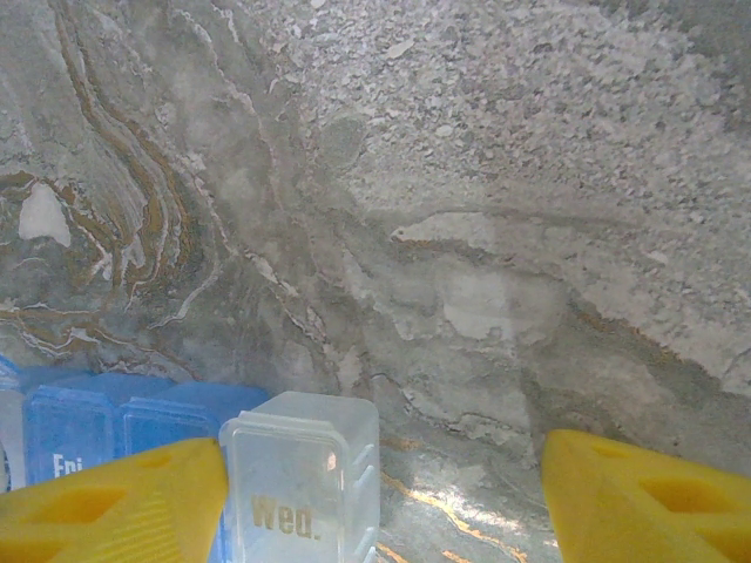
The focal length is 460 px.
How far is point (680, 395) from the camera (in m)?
0.086
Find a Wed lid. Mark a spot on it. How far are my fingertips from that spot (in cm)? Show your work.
Where the fingertips would meet: pixel (382, 455), depth ≈ 9.3 cm
Wed lid: pixel (299, 481), depth ≈ 9.1 cm
Ahead = object depth - fingertip depth = 9.1 - 9.3 = -0.2 cm
Right of the fingertips ≈ -1.7 cm
Down from the fingertips ≈ 0.5 cm
Total distance = √(ahead² + right² + down²) = √((-0.2)² + (-1.7)² + 0.5²) = 1.8 cm
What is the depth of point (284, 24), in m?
0.106
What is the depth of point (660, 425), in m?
0.088
